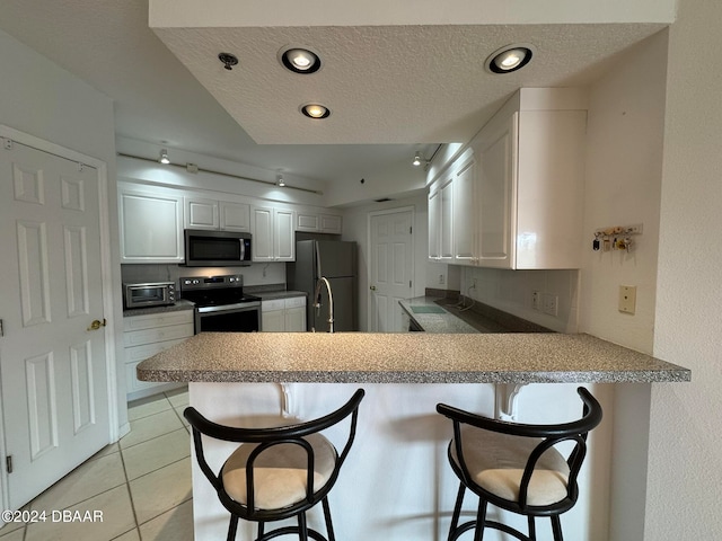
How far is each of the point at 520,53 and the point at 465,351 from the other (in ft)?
3.68

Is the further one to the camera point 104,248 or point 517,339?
point 104,248

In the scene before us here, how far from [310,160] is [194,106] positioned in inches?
55.4

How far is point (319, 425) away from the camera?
0.74m

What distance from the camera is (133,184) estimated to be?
277cm

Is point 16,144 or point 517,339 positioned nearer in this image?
point 517,339

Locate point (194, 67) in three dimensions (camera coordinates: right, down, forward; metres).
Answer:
(-0.63, -0.77, 1.04)

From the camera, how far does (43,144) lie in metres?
1.62

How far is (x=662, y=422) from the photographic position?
972 mm

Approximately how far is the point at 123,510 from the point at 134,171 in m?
2.77

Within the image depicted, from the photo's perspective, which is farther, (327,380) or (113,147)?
(113,147)

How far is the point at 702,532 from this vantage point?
0.94m

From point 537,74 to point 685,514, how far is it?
1.71 metres

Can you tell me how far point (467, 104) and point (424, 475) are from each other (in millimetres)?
1697

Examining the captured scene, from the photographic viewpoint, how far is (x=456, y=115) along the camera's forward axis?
1.45 meters

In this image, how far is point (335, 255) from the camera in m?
4.04

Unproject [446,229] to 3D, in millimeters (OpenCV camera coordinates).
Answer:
(736, -356, 2375)

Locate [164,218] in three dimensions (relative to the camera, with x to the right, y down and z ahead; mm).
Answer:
(-2093, -558, 2920)

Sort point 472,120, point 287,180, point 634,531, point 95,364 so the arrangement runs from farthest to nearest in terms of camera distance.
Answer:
point 287,180, point 95,364, point 472,120, point 634,531

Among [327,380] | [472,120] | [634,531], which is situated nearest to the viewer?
[327,380]

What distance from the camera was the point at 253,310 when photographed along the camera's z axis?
333cm

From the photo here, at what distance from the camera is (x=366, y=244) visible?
14.2 feet

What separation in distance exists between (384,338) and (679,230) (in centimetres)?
111
